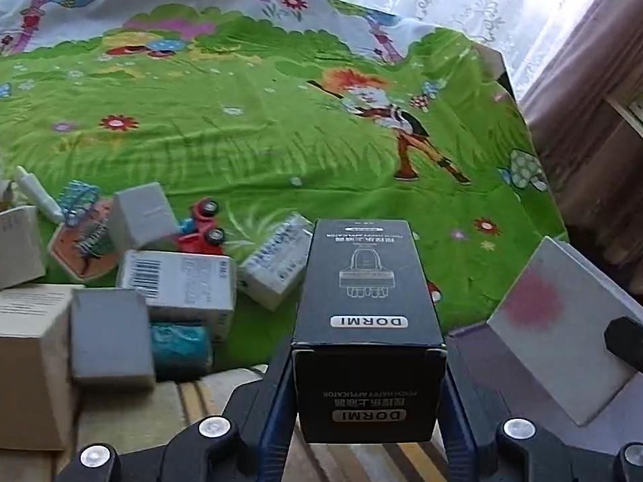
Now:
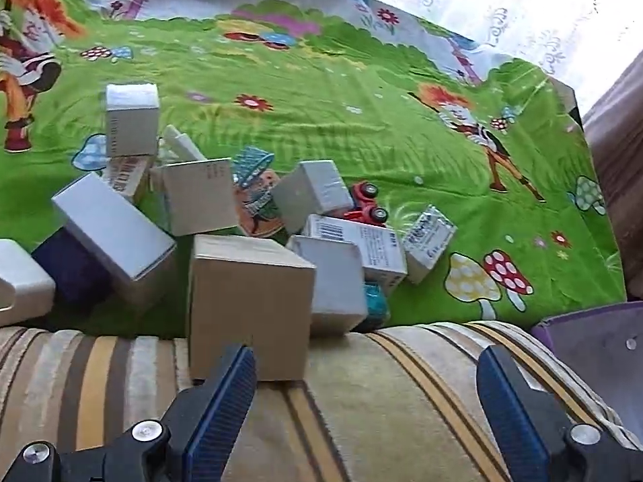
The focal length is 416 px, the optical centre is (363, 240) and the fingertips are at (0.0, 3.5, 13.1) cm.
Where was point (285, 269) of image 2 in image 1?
[13, 341]
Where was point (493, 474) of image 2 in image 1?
out of view
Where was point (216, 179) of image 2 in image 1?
[13, 230]
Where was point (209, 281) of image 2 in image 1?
out of view
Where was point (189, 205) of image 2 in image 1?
out of view
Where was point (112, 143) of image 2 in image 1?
out of view
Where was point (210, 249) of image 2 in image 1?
out of view
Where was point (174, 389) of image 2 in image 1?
out of view
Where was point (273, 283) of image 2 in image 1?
[7, 356]
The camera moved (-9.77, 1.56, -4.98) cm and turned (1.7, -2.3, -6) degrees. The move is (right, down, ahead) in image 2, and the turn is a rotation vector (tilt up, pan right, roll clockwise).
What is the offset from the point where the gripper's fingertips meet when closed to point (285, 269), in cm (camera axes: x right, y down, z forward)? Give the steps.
Same point in image 1: (13, 341)
Lens distortion: too large to triangulate
Depth by eye ≈ 16.2 cm
Right of the camera = (x − centre x) × depth ÷ focal length = (285 − 363) × 16.2 ÷ 416 = -3.0 cm
Down from the camera = (y − centre y) × depth ÷ focal length = (269 − 240) × 16.2 ÷ 416 = 1.1 cm
Offset = (right, down, depth) − fingertips = (-3.0, 1.1, 16.2) − (0.0, 3.5, 13.1) = (-3.0, -2.4, 3.1) cm
Would the fingertips close on that exact spot? no
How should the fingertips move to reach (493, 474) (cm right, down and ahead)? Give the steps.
Same point in image 1: out of view, so can't triangulate
Depth by eye ≈ 14.6 cm
Right of the camera ≈ 5.3 cm
Down from the camera ≈ 9.6 cm
Offset = (right, down, depth) − fingertips = (5.3, 9.6, 14.6) − (0.0, 3.5, 13.1) = (5.3, 6.1, 1.5) cm
Would the fingertips close on that exact spot? no
